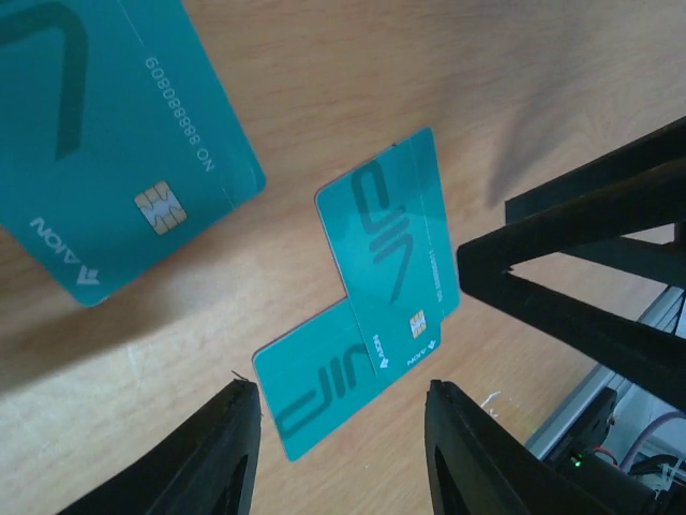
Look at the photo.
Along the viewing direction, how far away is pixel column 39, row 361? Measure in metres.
0.092 metres
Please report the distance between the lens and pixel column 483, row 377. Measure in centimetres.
23.5 centimetres
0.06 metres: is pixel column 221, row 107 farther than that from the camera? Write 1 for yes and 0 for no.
1
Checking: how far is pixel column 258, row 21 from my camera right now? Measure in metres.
0.100 metres
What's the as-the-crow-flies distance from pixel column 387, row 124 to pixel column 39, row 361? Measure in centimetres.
11.3 centimetres
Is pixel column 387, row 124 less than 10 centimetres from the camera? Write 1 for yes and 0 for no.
0
